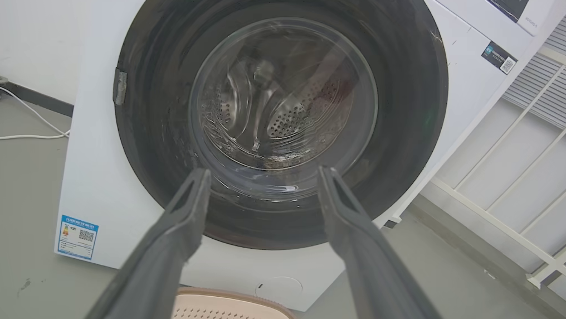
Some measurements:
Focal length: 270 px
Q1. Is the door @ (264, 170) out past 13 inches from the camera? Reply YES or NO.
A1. YES

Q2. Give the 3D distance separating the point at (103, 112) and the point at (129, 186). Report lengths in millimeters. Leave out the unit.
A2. 139

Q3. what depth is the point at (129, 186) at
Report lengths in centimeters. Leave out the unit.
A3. 47.1

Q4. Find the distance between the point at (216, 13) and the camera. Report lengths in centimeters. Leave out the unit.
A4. 34.3

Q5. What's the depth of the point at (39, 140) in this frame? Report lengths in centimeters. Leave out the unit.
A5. 80.7

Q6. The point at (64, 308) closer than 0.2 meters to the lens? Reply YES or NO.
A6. NO

